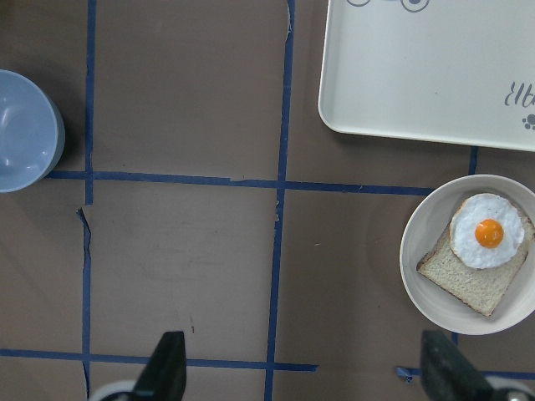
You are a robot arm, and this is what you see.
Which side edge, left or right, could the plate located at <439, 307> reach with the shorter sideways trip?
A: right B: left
A: right
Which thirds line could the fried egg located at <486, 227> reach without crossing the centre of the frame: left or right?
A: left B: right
B: right
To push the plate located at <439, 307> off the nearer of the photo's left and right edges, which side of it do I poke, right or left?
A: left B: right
A: left
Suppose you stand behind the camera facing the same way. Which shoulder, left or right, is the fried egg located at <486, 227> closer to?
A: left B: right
B: right
